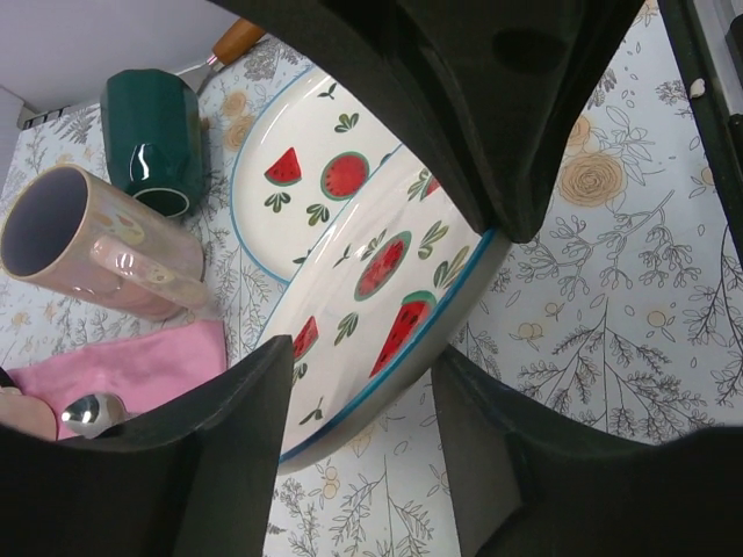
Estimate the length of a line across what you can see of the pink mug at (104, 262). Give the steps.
Actual span ~ 8.1 cm
Edge pixels: (92, 302), (125, 196)
Apparent span = sqrt((125 - 92)**2 + (302 - 196)**2) = 111 px
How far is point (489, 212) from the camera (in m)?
0.11
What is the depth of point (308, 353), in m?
0.21
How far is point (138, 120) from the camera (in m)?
0.37
